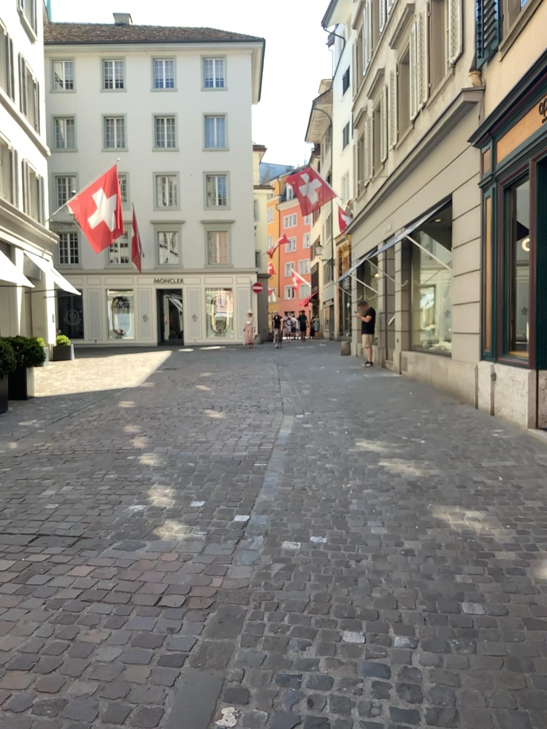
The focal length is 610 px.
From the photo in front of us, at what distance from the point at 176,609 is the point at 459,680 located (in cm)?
116

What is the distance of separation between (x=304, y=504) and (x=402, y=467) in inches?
47.1

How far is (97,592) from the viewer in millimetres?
2775

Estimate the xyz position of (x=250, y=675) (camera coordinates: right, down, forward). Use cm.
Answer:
(-8, 110, 215)

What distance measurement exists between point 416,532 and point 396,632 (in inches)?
44.6

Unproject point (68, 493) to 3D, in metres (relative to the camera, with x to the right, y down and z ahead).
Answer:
(-1.45, 0.92, 4.31)

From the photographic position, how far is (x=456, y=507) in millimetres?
3926

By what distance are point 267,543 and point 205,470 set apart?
5.32 ft

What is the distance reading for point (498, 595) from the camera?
2.72 m

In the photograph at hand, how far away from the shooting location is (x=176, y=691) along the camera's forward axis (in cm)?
206

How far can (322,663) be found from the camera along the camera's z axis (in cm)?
222

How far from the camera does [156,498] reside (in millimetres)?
4137

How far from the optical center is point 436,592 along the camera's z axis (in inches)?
108

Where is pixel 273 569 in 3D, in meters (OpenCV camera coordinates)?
(-0.01, 1.02, 3.00)

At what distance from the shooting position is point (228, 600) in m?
2.68

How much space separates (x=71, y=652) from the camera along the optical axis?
230cm
